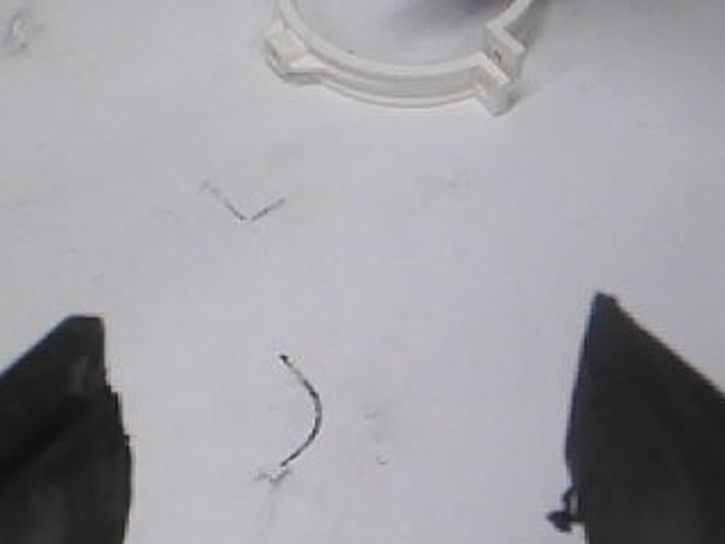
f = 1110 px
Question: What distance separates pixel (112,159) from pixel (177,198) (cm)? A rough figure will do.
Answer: around 3 cm

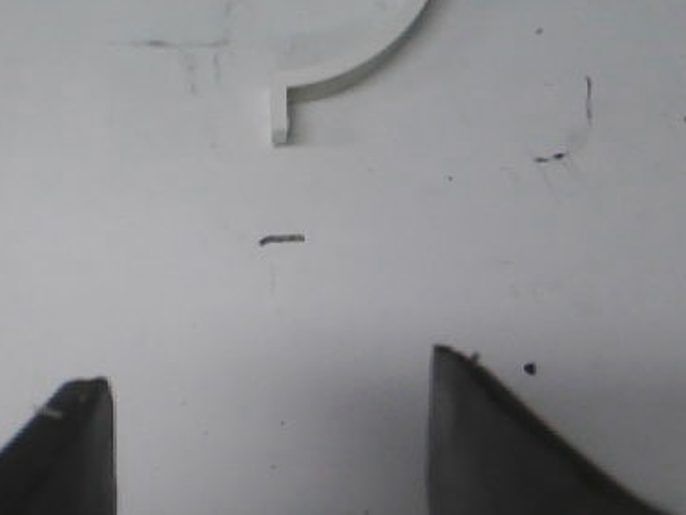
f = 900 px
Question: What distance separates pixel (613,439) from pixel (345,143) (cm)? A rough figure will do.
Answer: around 13 cm

